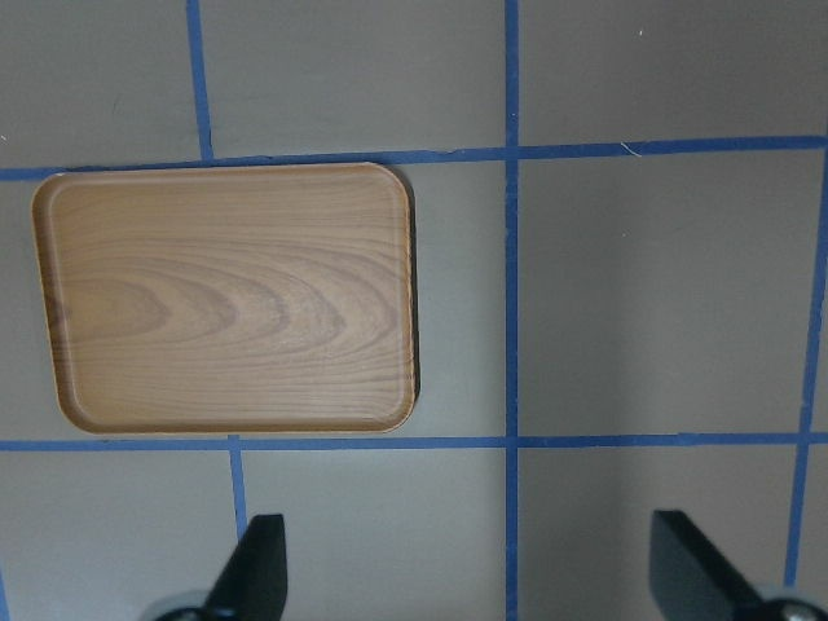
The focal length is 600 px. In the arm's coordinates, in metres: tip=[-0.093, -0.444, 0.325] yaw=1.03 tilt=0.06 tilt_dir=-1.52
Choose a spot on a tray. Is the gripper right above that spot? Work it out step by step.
Tray: pixel (225, 300)
Spot straight below the gripper: (456, 321)
Gap right in the picture ≈ -0.192 m
Gap up in the picture ≈ 0.020 m
Picture right, in the arm's axes = (cos(yaw), sin(yaw)) = (cos(1.03), sin(1.03)) = (0.515, 0.857)
Picture up, in the arm's axes = (-sin(yaw), cos(yaw)) = (-0.857, 0.515)
Move = gap right * picture right + gap up * picture up = -0.192 * (0.515, 0.857) + 0.020 * (-0.857, 0.515) = (-0.116, -0.154) m
Target = tip + move = (-0.093, -0.444) + (-0.116, -0.154) = (-0.209, -0.598) m
Distance to move = sqrt((-0.116)^2 + (-0.154)^2) = 0.193 m
Lined up (within 0.02 m)? 0.193 >= 0.02, so no
